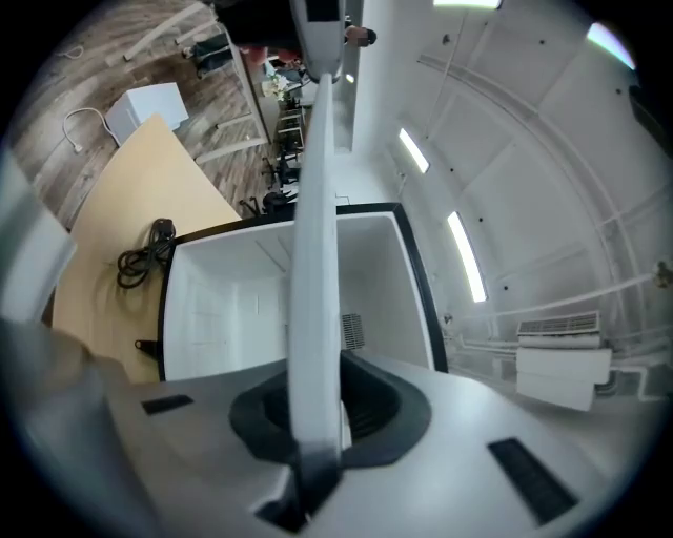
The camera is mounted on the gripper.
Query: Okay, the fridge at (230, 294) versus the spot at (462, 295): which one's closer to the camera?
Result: The fridge at (230, 294).
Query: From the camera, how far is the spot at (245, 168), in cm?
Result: Approximately 204.3 cm.
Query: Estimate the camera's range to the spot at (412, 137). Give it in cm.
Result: Approximately 271.2 cm.
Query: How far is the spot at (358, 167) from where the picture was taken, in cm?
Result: Approximately 393.7 cm.
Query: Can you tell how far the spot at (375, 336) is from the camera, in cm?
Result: Approximately 37.1 cm.
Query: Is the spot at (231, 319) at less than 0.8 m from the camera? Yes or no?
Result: Yes.
